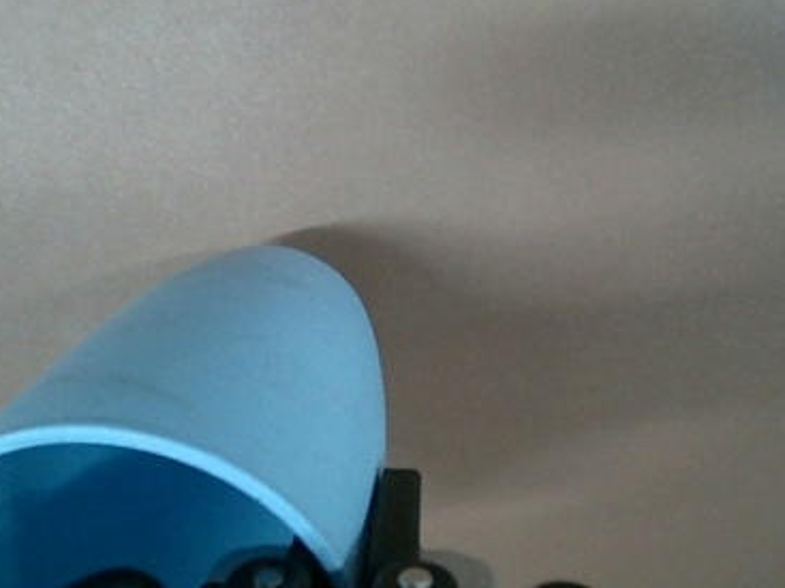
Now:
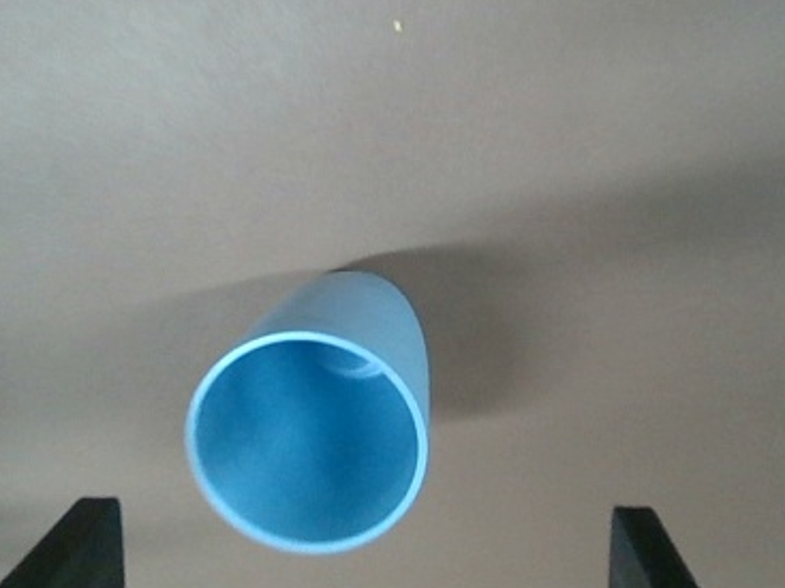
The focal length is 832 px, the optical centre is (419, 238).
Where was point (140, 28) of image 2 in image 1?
out of view
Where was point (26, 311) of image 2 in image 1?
out of view
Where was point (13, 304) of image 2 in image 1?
out of view
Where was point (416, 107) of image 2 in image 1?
[370, 19]
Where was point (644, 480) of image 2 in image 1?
[716, 582]
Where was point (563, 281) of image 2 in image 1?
[595, 284]
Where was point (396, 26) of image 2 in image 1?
out of view
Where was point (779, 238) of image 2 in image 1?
out of view
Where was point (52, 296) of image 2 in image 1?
out of view
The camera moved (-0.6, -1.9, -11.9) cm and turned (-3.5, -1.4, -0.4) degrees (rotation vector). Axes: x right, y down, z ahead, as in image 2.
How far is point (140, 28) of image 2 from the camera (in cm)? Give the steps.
Match in image 1: out of view, so can't triangulate
Depth ≈ 33.6 cm
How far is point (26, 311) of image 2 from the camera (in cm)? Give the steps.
Match in image 1: out of view, so can't triangulate
Depth ≈ 37.5 cm
